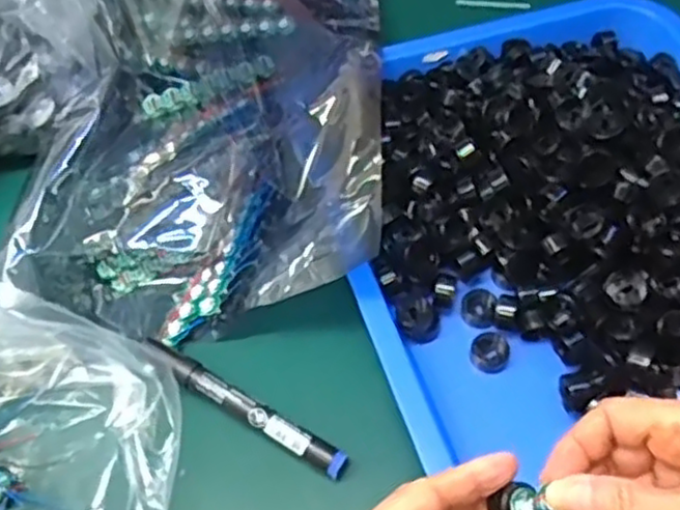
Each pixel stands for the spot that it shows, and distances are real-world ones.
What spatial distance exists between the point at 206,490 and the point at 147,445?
4.1 centimetres

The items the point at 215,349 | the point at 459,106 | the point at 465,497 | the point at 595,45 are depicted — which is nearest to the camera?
the point at 465,497

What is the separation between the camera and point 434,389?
1.361ft

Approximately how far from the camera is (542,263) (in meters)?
0.432

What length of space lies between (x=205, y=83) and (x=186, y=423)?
0.800 feet

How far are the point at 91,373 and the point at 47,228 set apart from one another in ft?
0.315

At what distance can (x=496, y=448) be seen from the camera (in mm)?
396

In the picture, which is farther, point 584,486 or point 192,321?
point 192,321

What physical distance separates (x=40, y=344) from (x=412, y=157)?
0.849 ft

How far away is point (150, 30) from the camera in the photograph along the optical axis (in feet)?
1.767

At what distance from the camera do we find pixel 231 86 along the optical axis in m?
0.523

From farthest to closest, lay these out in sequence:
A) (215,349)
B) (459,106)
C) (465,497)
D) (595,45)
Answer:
(595,45) → (459,106) → (215,349) → (465,497)

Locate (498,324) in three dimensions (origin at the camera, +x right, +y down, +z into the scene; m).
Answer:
(0.090, 0.040, 0.428)

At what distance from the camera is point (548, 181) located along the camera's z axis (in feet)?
1.406

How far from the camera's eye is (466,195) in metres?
0.461

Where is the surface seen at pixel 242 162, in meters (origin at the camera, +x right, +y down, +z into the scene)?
(-0.064, -0.061, 0.485)

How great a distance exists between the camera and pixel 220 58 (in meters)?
0.530

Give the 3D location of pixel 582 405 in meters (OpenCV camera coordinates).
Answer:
(0.127, 0.079, 0.395)

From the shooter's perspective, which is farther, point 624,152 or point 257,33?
point 257,33

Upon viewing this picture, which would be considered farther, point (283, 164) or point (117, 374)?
point (283, 164)

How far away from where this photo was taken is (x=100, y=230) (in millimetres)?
455

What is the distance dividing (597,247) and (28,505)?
33.3 cm

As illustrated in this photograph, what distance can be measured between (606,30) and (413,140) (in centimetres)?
18.7
